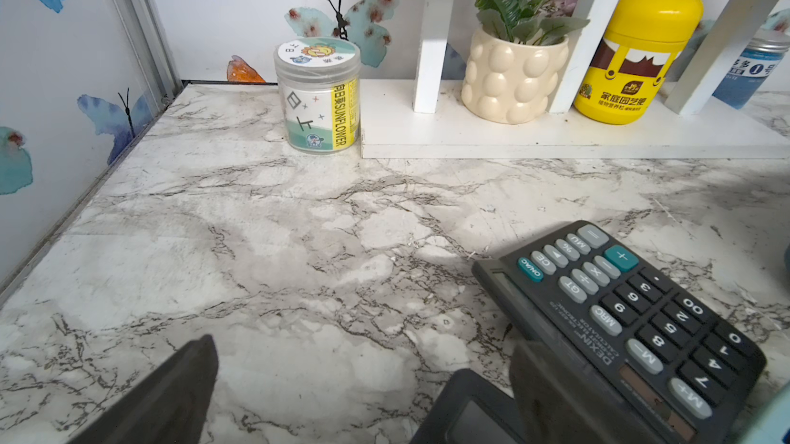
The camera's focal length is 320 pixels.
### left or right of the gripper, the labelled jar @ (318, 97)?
Left.

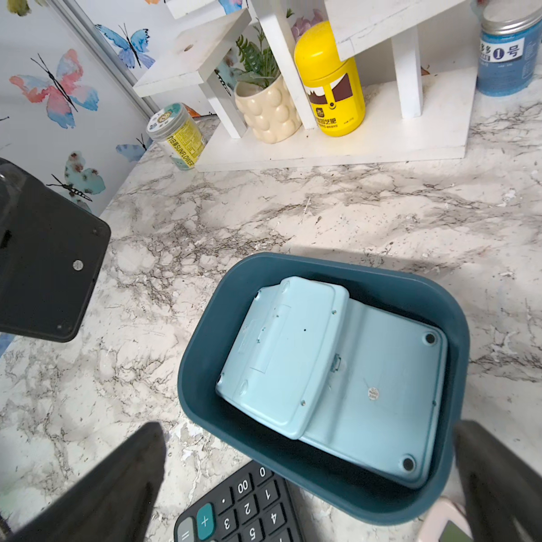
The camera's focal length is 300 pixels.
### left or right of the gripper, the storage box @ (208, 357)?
Left.

